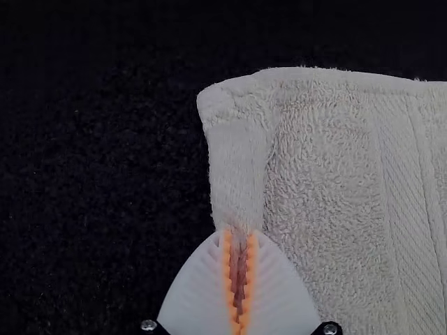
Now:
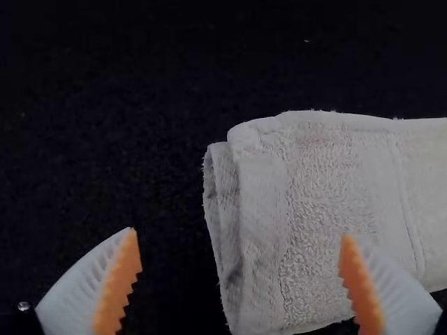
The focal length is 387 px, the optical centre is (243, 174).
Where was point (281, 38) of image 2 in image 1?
out of view
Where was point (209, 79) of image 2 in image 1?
out of view
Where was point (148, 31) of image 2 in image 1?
out of view
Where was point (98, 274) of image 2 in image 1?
moved
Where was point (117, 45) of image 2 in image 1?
out of view
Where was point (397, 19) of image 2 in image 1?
out of view
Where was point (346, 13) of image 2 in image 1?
out of view
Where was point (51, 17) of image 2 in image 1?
out of view
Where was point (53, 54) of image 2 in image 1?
out of view
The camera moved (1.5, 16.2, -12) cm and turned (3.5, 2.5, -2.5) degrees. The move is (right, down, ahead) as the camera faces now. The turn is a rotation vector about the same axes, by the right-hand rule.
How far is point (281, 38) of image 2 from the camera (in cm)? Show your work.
In image 1: out of view, so can't triangulate
Estimated depth ~ 22.1 cm
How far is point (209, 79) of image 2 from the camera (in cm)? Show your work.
In image 1: out of view, so can't triangulate
Estimated depth ~ 20.2 cm
